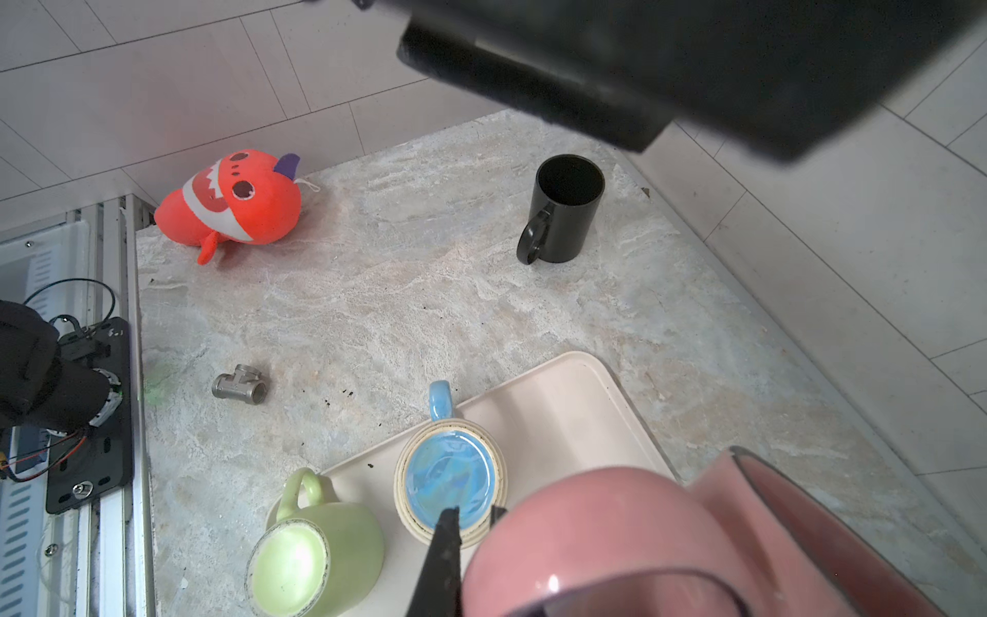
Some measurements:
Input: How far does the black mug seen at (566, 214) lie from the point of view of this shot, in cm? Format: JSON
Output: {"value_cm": 39.1}
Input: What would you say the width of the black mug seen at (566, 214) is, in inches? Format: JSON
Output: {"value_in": 3.0}
